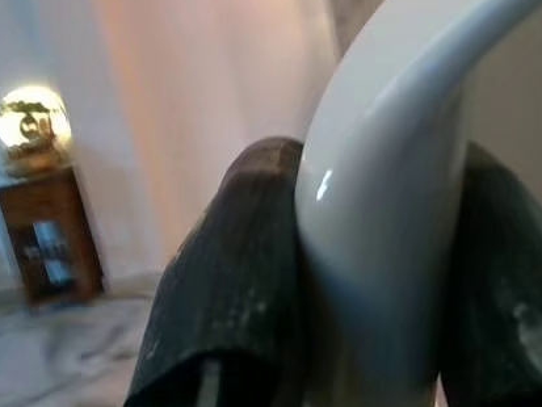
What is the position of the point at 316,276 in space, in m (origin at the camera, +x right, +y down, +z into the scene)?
(0.006, 0.008, 0.064)

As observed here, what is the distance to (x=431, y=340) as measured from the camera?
0.068 meters

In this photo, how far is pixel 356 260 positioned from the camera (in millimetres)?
62

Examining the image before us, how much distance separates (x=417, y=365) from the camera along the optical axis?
7.0 centimetres

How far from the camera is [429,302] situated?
0.214 feet

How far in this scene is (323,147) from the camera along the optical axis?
61mm

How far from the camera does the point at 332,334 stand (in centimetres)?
6.7

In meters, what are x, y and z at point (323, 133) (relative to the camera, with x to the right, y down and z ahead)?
(0.006, -0.008, 0.063)

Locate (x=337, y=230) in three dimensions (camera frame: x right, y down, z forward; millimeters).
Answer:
(8, 3, 61)

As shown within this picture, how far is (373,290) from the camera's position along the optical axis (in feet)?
0.208

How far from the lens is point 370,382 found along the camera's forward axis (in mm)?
71

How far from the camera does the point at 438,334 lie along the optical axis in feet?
0.223
